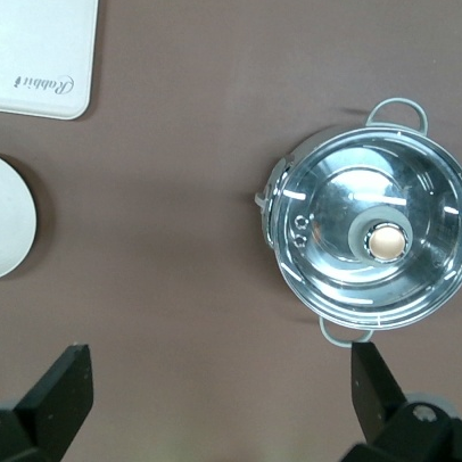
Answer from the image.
Operator: In gripper terms, how much left/right and up/down until the tool tip points at the steel pot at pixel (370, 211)?
Options: 14.3 cm to the right, then 0.1 cm up | 14.3 cm to the left, then 0.1 cm up
Robot: 14.3 cm to the right, then 0.1 cm up
Operator: Give me the range from the camera to the steel pot.
Options: 71.4 cm | 47.8 cm | 32.0 cm | 21.4 cm
Robot: 47.8 cm
